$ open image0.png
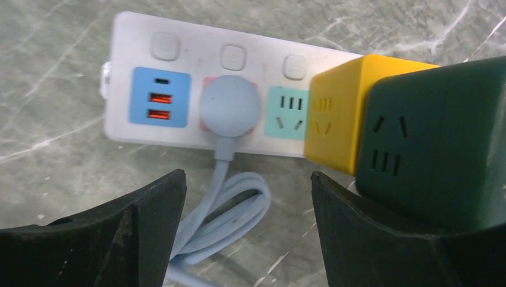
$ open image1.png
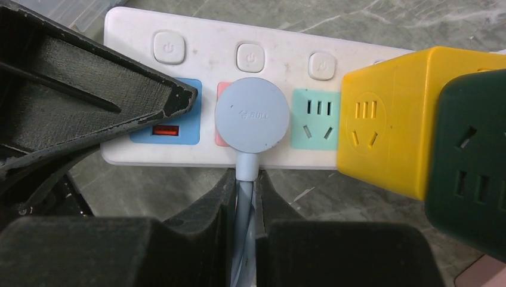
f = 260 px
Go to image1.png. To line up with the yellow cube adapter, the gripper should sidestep right.
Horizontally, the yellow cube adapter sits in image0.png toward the right.
